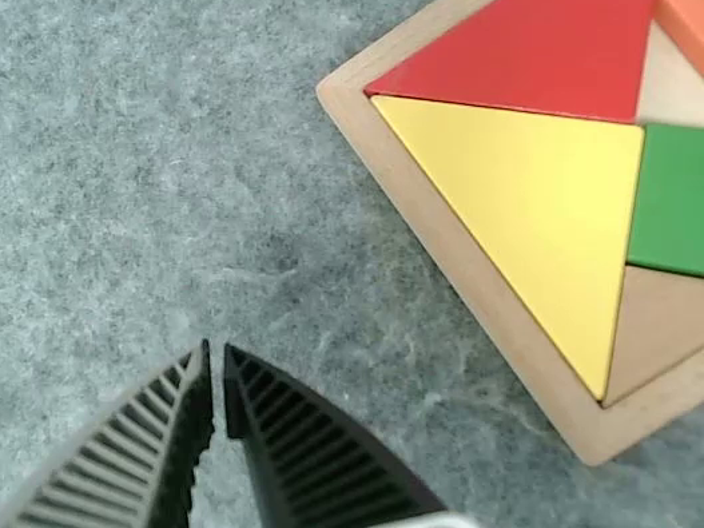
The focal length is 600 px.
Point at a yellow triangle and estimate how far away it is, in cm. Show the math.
Pixel: (539, 187)
Endpoints: (485, 249), (642, 131)
Size in pixels = sqrt((642 - 485)^2 + (249 - 131)^2) = 196 px
True size ≈ 4.8 cm
Distance from the camera = focal length * true size / size in pixels = 600 * 4.8 / 196 = 14.7 cm
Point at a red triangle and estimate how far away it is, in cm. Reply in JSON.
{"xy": [557, 47], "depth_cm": 16.0}
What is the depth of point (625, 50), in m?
0.157
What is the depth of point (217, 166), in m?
0.184
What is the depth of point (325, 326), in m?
0.168
